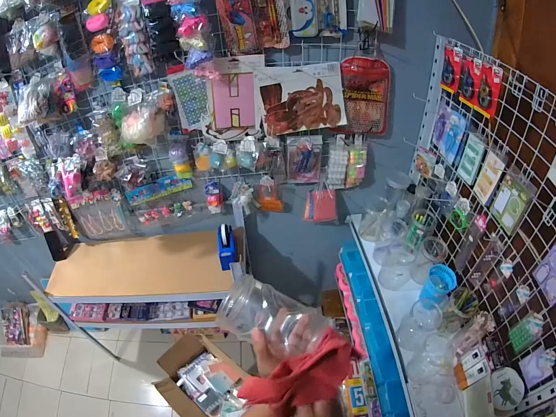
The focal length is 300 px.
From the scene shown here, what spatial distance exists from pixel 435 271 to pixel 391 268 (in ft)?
0.517

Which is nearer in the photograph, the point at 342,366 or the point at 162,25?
the point at 342,366

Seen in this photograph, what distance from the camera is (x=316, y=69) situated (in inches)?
30.97

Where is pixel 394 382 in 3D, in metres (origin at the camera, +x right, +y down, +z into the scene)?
(0.378, 0.533, 0.770)

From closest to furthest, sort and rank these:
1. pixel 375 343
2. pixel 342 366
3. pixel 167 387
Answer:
pixel 342 366, pixel 167 387, pixel 375 343

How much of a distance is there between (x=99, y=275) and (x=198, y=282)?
446 millimetres

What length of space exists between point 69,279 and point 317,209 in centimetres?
109.5

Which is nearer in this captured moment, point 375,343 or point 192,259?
point 375,343

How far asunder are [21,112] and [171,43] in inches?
19.84

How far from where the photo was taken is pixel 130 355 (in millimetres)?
1437

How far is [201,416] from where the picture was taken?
759 millimetres

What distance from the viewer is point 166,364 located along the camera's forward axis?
853 millimetres

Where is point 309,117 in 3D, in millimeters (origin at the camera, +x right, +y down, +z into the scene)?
(97, -277, 871)

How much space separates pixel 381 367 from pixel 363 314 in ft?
0.771

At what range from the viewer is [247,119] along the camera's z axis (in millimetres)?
873

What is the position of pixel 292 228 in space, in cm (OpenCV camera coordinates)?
(6.0, 8.2, 121.3)

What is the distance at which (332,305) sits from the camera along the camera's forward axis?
61.35 inches

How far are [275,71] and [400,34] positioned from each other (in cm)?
40.7

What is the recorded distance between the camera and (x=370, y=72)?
78.5 centimetres

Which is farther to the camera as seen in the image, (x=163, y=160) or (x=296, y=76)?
(x=163, y=160)

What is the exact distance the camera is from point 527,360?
0.465 meters

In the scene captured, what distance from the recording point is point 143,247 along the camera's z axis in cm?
111.2

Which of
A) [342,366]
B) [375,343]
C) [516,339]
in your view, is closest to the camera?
[342,366]
